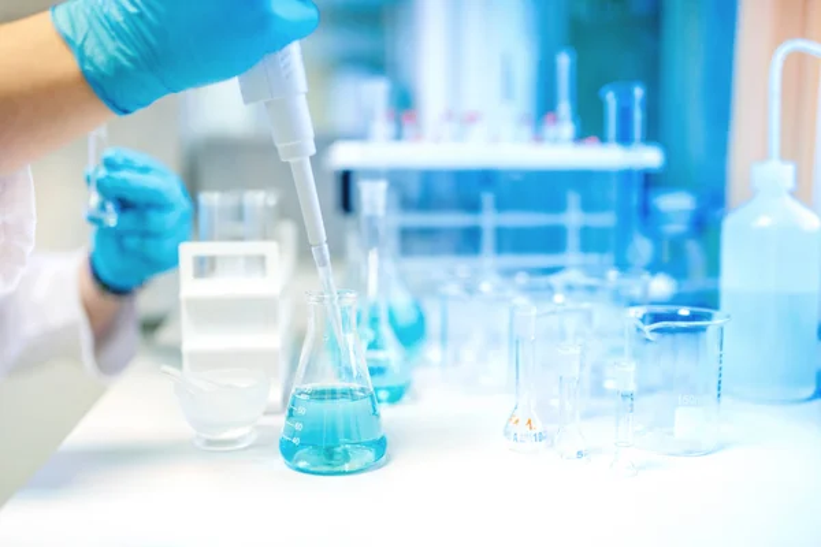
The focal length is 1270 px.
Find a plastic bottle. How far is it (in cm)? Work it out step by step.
Location: (772, 291)
Opposite edges: (769, 401), (772, 163)
Apparent span = sqrt((772 - 769)^2 + (401 - 163)^2) = 238 px
Physical span ≈ 17.1 cm
Distance from the camera = focal length * physical span / apparent span = 1270 * 17.1 / 238 = 91.2 cm
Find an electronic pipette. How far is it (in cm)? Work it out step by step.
Location: (294, 144)
Opposite edges: (272, 54), (341, 341)
Apparent span = sqrt((341 - 272)^2 + (341 - 54)^2) = 295 px
Physical span ≈ 18.2 cm
Distance from the camera = focal length * physical span / apparent span = 1270 * 18.2 / 295 = 78.4 cm
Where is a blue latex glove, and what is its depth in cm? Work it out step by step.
Location: (138, 220)
Opposite edges: (130, 291), (147, 156)
Apparent span = sqrt((147 - 130)^2 + (291 - 156)^2) = 136 px
Physical span ≈ 11.2 cm
Distance from the camera = focal length * physical span / apparent span = 1270 * 11.2 / 136 = 104.6 cm
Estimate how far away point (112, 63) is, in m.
0.751
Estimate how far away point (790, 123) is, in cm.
107.3
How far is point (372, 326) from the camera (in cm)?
93.5
